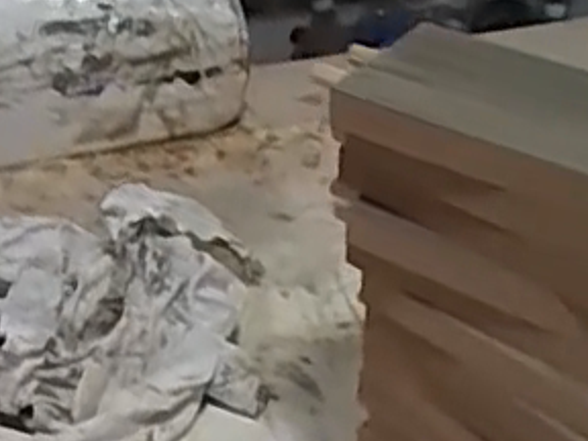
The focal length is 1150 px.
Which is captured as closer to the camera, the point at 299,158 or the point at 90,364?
the point at 90,364

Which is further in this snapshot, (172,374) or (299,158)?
(299,158)

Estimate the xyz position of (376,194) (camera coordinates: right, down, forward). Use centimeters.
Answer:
(3.1, -0.9, 42.3)

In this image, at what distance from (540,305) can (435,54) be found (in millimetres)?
95

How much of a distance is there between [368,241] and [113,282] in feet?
0.575

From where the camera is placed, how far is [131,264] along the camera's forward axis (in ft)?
1.845

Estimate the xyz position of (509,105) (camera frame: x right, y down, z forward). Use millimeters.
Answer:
(74, -39, 388)

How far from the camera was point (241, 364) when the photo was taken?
57.9 centimetres

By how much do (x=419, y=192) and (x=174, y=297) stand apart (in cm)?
20.1

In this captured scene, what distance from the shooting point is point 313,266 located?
68.3 cm

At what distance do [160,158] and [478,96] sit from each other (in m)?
0.446

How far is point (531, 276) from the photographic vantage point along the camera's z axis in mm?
379

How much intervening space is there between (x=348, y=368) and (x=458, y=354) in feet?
0.585

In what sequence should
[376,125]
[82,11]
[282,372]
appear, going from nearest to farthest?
1. [376,125]
2. [282,372]
3. [82,11]

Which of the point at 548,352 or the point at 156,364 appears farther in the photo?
the point at 156,364

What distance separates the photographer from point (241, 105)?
84.2 centimetres

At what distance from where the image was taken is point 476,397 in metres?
0.424

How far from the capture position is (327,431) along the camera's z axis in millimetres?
570

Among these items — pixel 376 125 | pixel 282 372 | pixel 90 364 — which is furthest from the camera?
pixel 282 372

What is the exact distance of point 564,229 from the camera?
0.360 meters

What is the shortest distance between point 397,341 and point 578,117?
0.121 metres

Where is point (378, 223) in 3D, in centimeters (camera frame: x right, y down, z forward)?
(3.1, 0.1, 41.7)

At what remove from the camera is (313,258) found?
2.268ft
